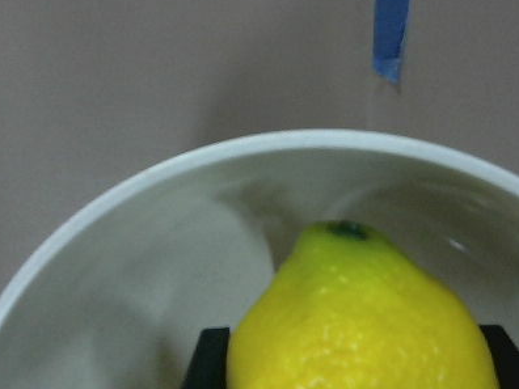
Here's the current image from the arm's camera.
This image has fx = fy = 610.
**Question:** relative position of the bowl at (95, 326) wrt fingertips in gripper coords
Report lengths in cm. Reply in plain English.
**Answer:** The fingertips need to go 6.4 centimetres to the left, 1.1 centimetres up and 0.6 centimetres back.

